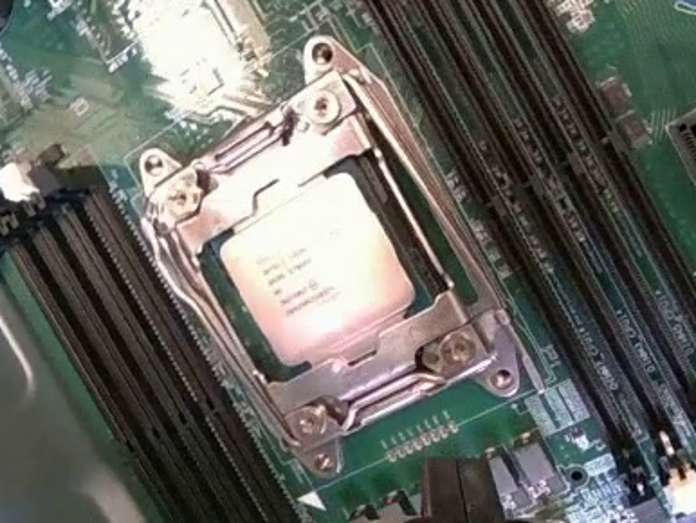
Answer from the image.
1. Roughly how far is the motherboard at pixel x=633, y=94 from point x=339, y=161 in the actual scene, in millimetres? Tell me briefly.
A straight line from the motherboard at pixel x=633, y=94 to point x=339, y=161 would be 72 millimetres long.
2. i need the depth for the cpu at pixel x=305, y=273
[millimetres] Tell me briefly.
In camera coordinates, the cpu at pixel x=305, y=273 has a depth of 183 millimetres.
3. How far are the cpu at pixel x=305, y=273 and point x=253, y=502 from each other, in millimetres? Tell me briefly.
The real-world distance between the cpu at pixel x=305, y=273 and point x=253, y=502 is approximately 72 millimetres.
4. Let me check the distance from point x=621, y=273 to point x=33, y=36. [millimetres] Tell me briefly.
Between point x=621, y=273 and point x=33, y=36, the distance is 170 millimetres.
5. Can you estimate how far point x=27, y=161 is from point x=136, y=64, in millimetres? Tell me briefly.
The direct distance between point x=136, y=64 and point x=27, y=161 works out to 45 millimetres.
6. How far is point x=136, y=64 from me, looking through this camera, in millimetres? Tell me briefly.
Point x=136, y=64 appears at a camera distance of 196 millimetres.
